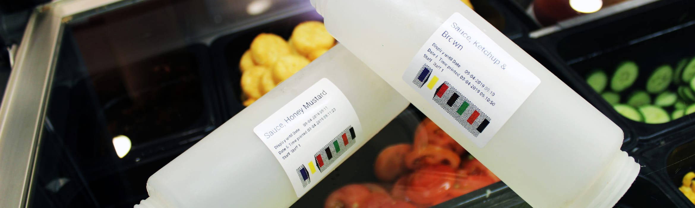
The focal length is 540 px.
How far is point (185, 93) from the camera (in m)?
0.489
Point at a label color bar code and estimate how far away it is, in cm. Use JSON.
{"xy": [461, 108], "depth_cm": 29.5}
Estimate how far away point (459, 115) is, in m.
0.297
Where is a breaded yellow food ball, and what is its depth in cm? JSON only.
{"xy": [311, 37], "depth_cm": 47.1}
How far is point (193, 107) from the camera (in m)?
0.478
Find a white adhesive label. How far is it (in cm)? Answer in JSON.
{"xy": [470, 78], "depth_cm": 28.8}
